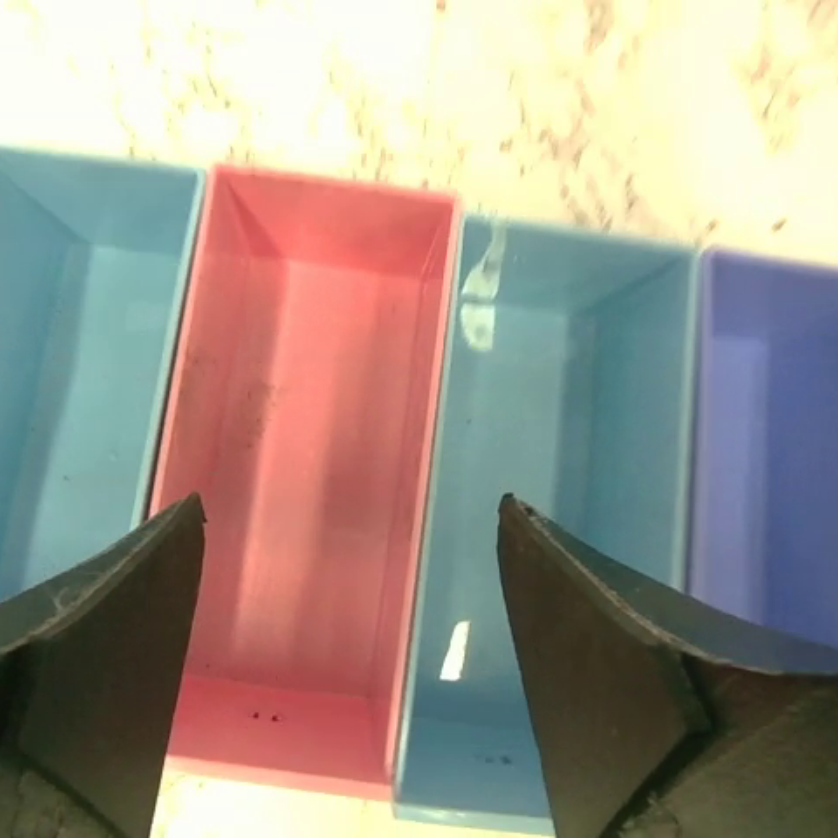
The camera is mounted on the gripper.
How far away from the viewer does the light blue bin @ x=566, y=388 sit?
26.5 cm.
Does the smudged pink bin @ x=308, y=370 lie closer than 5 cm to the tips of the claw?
No.
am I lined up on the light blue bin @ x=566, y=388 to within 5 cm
No.
